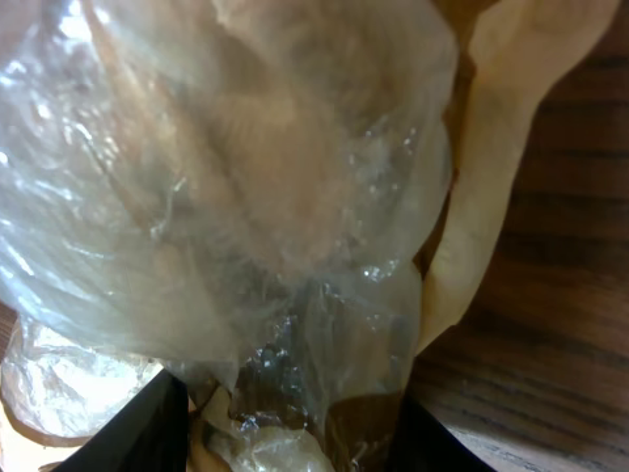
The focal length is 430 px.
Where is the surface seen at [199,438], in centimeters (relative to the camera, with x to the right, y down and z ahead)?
(-2.4, 4.2, 8.7)

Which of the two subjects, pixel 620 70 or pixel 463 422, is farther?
pixel 463 422

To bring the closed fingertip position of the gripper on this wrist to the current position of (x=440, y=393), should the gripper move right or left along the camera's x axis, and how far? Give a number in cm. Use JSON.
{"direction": "right", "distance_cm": 3.3}

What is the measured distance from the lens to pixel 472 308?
0.087 metres

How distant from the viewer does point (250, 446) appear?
87 millimetres

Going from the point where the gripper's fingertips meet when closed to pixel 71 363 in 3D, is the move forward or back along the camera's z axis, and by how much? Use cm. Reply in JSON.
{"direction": "forward", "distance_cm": 2.4}

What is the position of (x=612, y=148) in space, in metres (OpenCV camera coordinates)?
(0.045, -0.013, 0.066)

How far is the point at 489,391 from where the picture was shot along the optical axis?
0.089m

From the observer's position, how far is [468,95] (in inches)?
3.03

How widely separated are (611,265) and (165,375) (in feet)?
0.271

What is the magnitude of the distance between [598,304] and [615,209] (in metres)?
0.017

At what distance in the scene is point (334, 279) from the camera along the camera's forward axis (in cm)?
8.8

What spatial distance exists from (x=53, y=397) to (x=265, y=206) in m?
0.095

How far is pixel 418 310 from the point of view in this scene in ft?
0.284

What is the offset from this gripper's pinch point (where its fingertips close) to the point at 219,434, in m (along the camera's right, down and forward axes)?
(-0.013, 0.006, -0.009)

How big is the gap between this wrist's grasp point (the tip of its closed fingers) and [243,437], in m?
0.014

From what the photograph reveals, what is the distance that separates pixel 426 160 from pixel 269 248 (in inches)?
1.44

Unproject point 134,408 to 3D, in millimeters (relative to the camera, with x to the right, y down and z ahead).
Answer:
(-31, 29, 71)

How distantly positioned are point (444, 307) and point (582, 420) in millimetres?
32

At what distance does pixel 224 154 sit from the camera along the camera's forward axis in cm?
8.9

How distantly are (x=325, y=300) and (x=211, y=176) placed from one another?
36mm

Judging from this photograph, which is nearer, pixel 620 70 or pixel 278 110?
pixel 620 70

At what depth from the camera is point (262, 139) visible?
87 millimetres

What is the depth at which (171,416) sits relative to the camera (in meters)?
0.078
